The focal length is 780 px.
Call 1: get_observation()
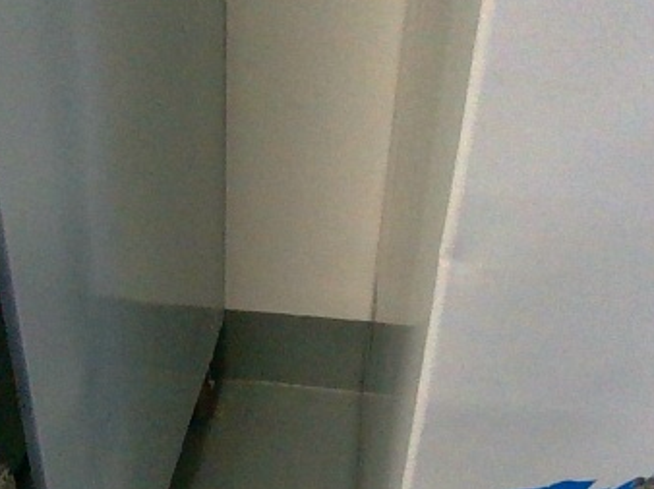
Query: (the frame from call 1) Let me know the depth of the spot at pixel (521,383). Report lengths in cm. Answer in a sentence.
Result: It's about 26.0 centimeters away.
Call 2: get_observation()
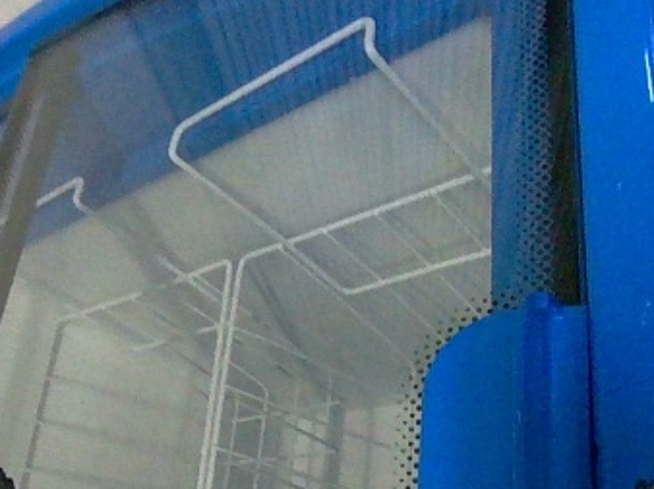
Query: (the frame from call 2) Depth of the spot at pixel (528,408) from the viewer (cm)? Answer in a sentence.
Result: The spot at pixel (528,408) sits about 18.0 centimeters away.
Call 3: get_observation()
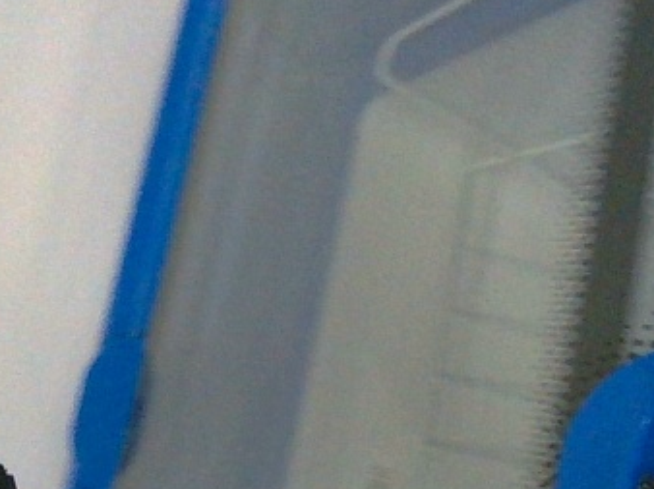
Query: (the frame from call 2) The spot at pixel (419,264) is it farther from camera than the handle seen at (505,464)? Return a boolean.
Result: true
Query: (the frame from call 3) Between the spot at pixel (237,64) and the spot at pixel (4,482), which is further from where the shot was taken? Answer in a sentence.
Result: It would be the spot at pixel (237,64).
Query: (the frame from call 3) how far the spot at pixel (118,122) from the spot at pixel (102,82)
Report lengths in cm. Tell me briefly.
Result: Somewhere around 2.5 centimeters.
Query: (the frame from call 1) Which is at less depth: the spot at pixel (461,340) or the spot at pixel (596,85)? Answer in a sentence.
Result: The spot at pixel (596,85) is nearer.
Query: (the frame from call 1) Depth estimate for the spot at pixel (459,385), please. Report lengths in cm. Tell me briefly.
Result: 26.1 centimeters.
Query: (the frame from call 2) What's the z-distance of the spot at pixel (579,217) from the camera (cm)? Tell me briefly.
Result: 21.9 centimeters or so.
